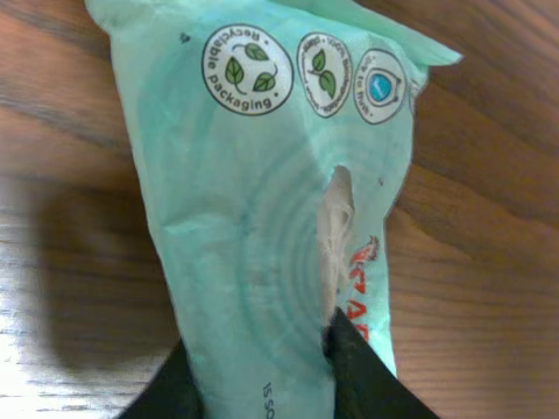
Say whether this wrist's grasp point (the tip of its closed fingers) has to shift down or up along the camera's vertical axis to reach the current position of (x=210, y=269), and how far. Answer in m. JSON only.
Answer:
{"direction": "up", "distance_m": 0.023}

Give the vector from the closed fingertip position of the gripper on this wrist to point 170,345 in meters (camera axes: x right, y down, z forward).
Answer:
(-0.023, 0.001, 0.003)

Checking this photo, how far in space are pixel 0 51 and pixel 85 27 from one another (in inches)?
0.69

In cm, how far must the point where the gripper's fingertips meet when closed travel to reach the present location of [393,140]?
6.5

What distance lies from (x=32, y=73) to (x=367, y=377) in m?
0.088

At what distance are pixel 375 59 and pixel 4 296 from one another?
0.103m

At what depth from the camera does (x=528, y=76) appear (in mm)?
140

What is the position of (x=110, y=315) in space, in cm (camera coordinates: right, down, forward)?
(-4.1, 2.6, 9.0)

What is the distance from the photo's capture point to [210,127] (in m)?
0.072

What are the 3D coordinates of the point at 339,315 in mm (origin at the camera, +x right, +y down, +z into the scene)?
(14, 25, 89)

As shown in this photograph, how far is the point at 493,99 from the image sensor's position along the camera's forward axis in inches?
5.28

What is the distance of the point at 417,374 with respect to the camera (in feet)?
0.458

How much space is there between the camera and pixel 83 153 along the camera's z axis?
0.269 ft

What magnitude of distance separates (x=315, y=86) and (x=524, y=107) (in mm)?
101

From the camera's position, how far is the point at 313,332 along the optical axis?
7.9cm

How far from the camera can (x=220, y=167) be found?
7.3 cm

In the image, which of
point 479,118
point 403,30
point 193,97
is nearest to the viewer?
point 193,97

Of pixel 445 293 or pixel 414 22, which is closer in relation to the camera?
pixel 414 22

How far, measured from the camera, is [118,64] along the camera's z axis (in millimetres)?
75

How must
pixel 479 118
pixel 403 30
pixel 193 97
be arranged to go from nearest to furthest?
pixel 193 97, pixel 403 30, pixel 479 118

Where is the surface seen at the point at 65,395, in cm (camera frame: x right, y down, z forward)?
(-5.2, 4.5, 8.8)

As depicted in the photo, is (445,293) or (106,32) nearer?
(106,32)

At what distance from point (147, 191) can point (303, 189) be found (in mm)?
31

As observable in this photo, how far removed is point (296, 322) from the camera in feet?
0.254

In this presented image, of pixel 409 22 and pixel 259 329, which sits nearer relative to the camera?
pixel 259 329

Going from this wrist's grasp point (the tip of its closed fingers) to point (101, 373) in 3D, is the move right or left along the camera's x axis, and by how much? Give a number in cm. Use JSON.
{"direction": "left", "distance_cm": 3.8}

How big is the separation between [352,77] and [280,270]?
49mm
